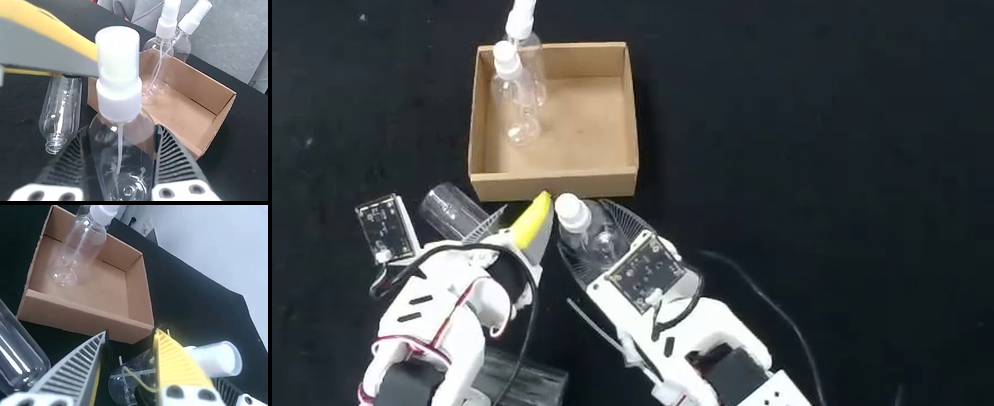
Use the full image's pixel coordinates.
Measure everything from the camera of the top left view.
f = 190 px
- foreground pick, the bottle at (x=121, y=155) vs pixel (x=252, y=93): bottle at (x=121, y=155)
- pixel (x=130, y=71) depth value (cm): 8
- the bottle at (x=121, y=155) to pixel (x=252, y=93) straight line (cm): 35
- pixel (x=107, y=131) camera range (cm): 11
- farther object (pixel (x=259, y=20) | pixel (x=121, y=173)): pixel (x=259, y=20)
